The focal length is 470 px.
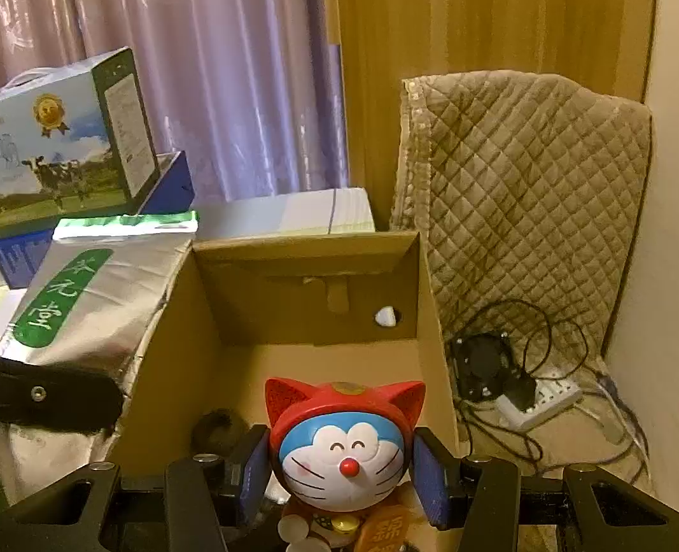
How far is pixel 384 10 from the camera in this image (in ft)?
1.94

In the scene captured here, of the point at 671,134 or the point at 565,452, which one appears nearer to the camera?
the point at 671,134

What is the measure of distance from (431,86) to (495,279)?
0.33 meters

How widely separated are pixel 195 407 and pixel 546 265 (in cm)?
60.1

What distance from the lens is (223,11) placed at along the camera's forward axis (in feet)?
4.19

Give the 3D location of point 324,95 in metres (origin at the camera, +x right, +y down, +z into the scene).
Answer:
(-0.045, -0.565, 1.419)

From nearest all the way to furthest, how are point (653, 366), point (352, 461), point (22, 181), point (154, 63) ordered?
point (352, 461)
point (22, 181)
point (653, 366)
point (154, 63)

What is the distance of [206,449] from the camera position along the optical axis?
37.7 cm

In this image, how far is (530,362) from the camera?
0.79m

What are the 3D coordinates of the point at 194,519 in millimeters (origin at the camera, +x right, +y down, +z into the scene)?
(-24, 39, 68)

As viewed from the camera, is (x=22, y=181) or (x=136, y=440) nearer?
(x=136, y=440)

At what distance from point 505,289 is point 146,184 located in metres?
0.58

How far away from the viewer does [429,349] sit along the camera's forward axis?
36.2 cm

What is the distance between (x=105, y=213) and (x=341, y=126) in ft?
3.48

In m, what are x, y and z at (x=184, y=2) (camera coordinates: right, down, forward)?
(-0.478, -0.871, 1.274)

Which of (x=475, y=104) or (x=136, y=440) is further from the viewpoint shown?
(x=475, y=104)

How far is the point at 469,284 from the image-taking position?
761 millimetres

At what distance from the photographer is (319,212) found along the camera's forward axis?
2.308 ft

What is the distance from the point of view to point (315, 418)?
0.12 meters

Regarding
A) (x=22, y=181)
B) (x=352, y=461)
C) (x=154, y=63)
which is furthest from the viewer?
(x=154, y=63)

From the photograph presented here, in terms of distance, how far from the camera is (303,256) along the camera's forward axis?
0.42 meters

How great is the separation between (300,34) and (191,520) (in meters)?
1.44

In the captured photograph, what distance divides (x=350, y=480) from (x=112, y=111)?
53.8cm
